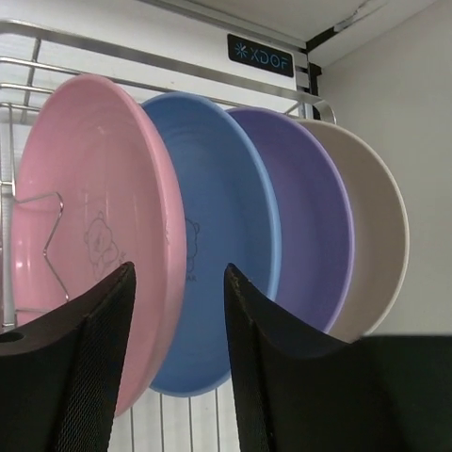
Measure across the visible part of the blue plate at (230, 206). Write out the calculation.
Real span ≈ 16.2 cm
Edge pixels: (210, 102), (218, 385)
Span in pixels = √((218 - 210)² + (385 - 102)²) = 283 px
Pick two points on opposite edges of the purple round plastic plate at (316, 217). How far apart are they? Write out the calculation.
Real span ≈ 14.0 cm
Edge pixels: (278, 113), (330, 326)
Span in pixels = √((330 - 278)² + (326 - 113)²) = 219 px
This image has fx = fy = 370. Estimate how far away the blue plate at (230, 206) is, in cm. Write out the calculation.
Distance from the camera = focal length × real span / span in pixels = 370 × 16.2 / 283 = 21.2 cm
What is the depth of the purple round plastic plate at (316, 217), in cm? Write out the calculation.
Distance from the camera = focal length × real span / span in pixels = 370 × 14.0 / 219 = 23.7 cm
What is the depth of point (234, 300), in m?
0.109
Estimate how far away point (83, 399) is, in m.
0.080
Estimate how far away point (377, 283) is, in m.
0.263
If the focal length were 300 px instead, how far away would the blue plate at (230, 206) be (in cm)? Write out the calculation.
Distance from the camera = focal length × real span / span in pixels = 300 × 16.2 / 283 = 17.2 cm
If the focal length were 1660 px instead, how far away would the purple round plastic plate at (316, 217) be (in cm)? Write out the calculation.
Distance from the camera = focal length × real span / span in pixels = 1660 × 14.0 / 219 = 106.1 cm
